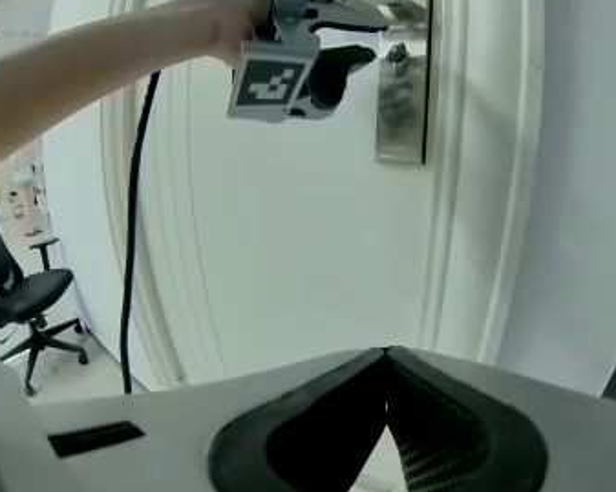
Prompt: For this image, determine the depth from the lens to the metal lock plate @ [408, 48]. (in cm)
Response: 27.2 cm.

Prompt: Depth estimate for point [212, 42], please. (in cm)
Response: 16.4 cm.

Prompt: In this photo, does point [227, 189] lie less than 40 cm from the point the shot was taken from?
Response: No.

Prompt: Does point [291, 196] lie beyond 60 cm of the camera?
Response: No.

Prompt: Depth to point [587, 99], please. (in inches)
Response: 6.4 in.

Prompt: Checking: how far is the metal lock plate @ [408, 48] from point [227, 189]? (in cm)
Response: 40.7 cm.

